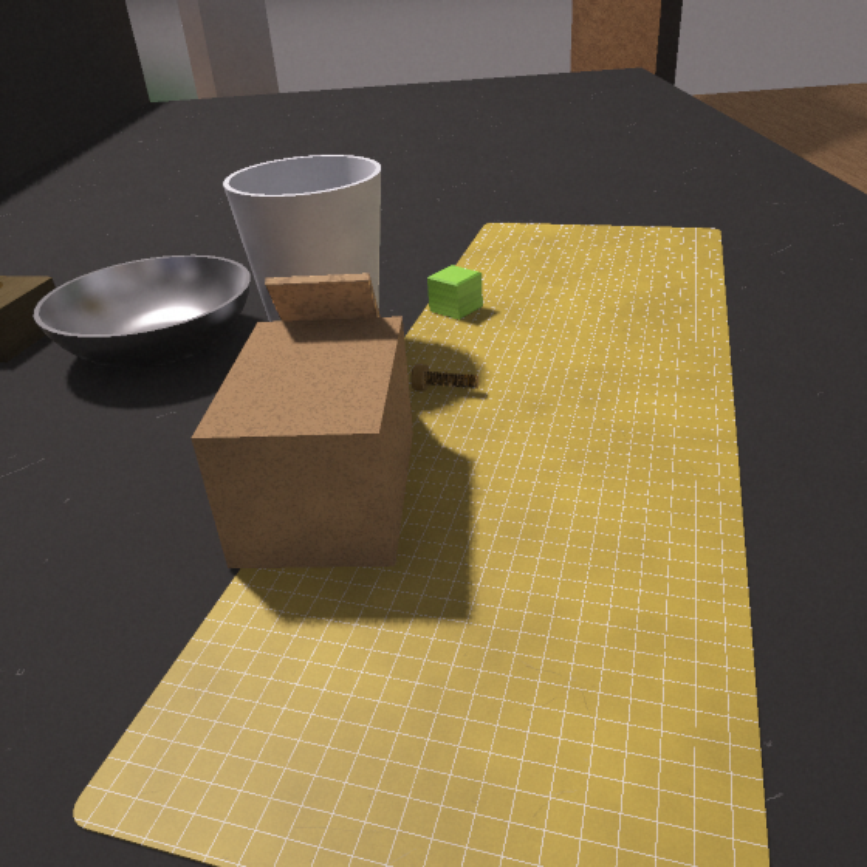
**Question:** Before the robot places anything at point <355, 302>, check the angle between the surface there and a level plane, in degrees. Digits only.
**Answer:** 59

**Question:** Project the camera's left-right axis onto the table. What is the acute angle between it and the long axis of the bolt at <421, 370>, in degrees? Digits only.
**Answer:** 15

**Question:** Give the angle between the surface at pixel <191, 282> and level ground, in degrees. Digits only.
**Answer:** 56

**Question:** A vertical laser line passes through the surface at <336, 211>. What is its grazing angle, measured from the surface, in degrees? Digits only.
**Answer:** 7

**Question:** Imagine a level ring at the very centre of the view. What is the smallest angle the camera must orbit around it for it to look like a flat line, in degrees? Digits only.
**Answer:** 33

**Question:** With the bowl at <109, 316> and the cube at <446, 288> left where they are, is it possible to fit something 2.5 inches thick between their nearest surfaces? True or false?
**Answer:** true

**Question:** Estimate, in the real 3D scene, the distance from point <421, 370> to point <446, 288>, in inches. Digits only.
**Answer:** 4.0

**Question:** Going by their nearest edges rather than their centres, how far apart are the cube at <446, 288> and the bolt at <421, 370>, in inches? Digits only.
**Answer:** 3.4

